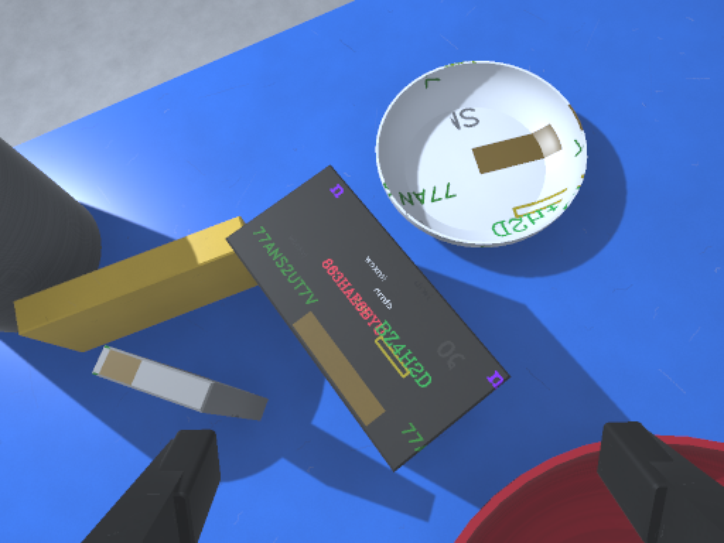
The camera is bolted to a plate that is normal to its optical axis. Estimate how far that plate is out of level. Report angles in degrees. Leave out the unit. 18
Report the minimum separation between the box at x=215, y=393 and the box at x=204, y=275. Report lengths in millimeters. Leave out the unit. 29
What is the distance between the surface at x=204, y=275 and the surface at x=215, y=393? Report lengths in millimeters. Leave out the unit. 69
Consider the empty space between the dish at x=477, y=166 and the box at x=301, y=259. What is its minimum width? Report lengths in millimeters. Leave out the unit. 25
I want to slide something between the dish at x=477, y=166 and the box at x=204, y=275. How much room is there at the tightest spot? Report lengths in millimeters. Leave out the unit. 68
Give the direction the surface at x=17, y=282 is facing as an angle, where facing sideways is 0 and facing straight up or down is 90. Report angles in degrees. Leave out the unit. 2
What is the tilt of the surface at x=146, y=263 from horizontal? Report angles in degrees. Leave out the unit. 0
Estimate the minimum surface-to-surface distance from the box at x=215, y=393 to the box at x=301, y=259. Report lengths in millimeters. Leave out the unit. 32
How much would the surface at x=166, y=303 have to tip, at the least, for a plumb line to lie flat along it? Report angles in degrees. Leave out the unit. 0
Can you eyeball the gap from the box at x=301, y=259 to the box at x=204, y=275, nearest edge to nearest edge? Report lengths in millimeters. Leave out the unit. 8
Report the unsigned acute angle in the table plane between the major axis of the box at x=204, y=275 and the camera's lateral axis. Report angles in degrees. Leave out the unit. 21
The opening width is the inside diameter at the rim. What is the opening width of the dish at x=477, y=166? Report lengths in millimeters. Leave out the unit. 101
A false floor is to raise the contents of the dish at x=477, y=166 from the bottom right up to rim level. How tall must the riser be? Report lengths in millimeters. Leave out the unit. 20
